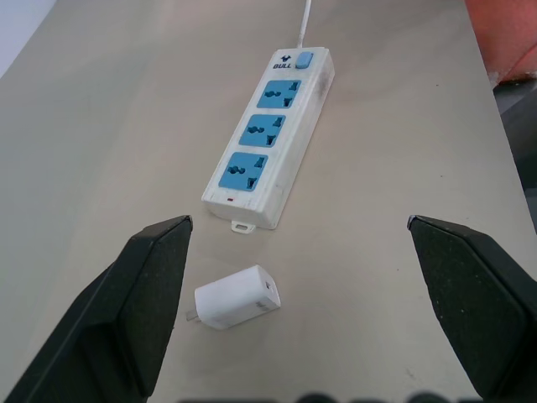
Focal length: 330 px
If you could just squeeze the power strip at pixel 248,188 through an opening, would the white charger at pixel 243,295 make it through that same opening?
Yes.

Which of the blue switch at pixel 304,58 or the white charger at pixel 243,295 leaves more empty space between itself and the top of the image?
The white charger.

